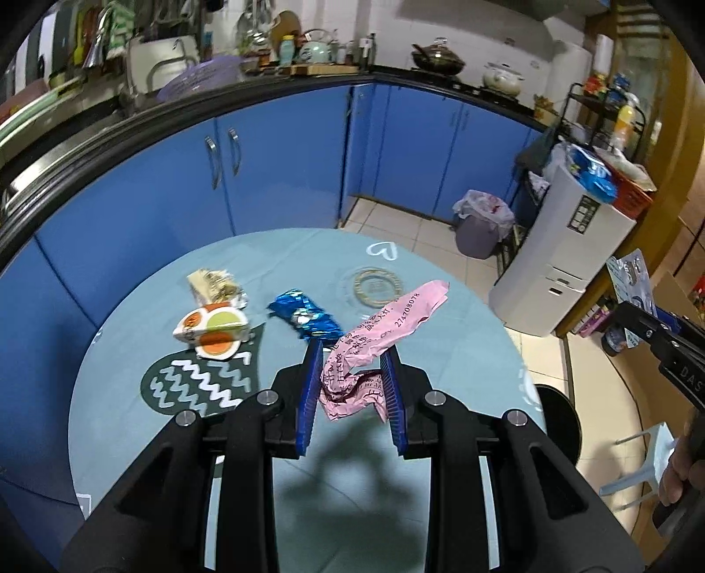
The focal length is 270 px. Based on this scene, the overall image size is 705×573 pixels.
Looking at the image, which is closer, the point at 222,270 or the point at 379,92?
the point at 222,270

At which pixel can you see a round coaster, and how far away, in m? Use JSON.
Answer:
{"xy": [376, 286], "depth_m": 0.336}

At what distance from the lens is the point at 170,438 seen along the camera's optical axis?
5.1 centimetres

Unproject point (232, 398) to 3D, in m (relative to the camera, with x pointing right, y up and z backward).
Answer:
(-0.113, -0.109, -0.222)

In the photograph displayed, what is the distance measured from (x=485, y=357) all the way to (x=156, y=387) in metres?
0.360

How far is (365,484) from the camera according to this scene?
0.593ft

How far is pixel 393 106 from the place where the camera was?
3.874 ft

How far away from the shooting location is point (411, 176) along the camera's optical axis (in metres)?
1.431

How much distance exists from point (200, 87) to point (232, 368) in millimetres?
667

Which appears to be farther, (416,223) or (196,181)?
(416,223)

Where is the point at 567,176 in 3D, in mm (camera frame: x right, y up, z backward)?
(692, 342, -617)

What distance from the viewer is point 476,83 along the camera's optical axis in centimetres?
128.6

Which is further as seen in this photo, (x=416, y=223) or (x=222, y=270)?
(x=416, y=223)

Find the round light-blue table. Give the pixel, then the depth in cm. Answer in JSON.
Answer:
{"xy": [462, 344], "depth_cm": 28.6}

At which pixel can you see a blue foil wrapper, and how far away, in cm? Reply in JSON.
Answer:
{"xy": [306, 315], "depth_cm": 27.1}

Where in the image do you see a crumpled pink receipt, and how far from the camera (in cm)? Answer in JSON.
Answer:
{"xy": [383, 335], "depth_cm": 11.5}

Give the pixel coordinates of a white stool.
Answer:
[654, 464]

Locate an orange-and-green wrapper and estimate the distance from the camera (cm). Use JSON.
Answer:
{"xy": [213, 328], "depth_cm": 23.5}

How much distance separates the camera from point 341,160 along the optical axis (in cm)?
110.3

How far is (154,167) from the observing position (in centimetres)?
31.1

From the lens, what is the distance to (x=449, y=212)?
1.490 meters

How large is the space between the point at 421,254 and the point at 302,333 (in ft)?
3.818

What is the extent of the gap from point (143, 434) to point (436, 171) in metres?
1.554
